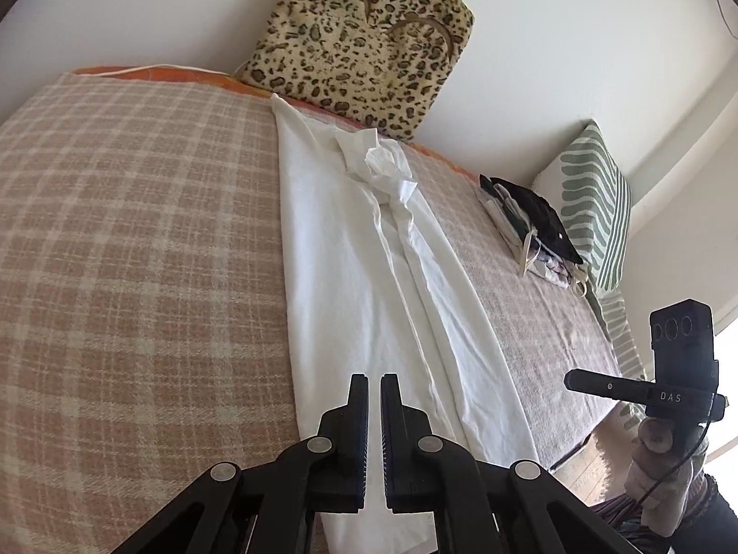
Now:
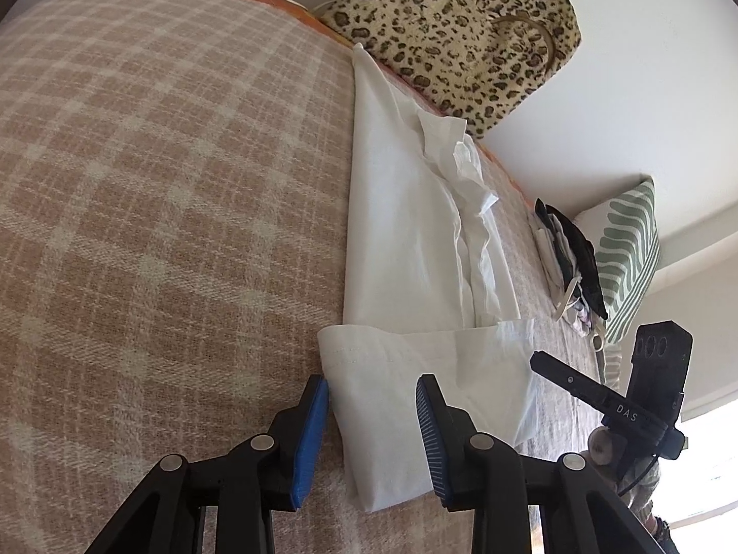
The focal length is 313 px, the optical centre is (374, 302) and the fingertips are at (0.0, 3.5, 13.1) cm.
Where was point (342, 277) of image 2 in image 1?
[282, 273]
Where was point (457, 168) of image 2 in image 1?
[371, 169]
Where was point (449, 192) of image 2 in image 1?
[370, 191]
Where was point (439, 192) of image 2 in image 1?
[358, 193]
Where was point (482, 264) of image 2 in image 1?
[412, 239]
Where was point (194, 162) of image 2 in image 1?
[165, 220]
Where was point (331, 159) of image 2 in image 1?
[263, 193]
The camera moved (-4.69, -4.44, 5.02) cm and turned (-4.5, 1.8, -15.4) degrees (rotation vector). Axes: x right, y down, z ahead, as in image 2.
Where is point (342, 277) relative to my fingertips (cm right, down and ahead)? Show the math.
Same point in image 1: (282, 273)
Lens distortion: small
Corrected for the turn = (282, 273) rotated by (4.5, -1.8, 15.4) degrees = (285, 222)
Parallax in x = 285 - 342 = -57 px
Pixels from centre = 285 - 374 = -89 px
Depth = (focal length · move right - pixels from centre · move ahead) / parallax = (313 · (-4.69) - (-89) · 5.02) / (-57) = (-1467.97 - (-446.78)) / (-57) = -1021.19 / (-57) = 17.9 cm
Right of the camera = (x - centre x) · depth / focal length = (342 - 374) · 17.9 / 313 = -1.8 cm
Down from the camera = (y - centre y) · depth / focal length = (277 - 302) · 17.9 / 313 = -1.4 cm
From the fingertips = (right, down, depth) - fingertips = (-1.8, -1.4, 17.9) - (0.0, 3.5, 13.1) = (-1.8, -4.9, 4.8) cm
Would the fingertips close on that exact spot? no
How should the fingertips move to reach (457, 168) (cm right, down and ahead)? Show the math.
Same point in image 1: (371, 169)
Lens distortion: too large to triangulate
Depth ≈ 25.9 cm
Right of the camera ≈ 7.6 cm
Down from the camera ≈ -12.2 cm
From the fingertips = (right, down, depth) - fingertips = (7.6, -12.2, 25.9) - (0.0, 3.5, 13.1) = (7.6, -15.7, 12.8) cm
Would the fingertips close on that exact spot? no
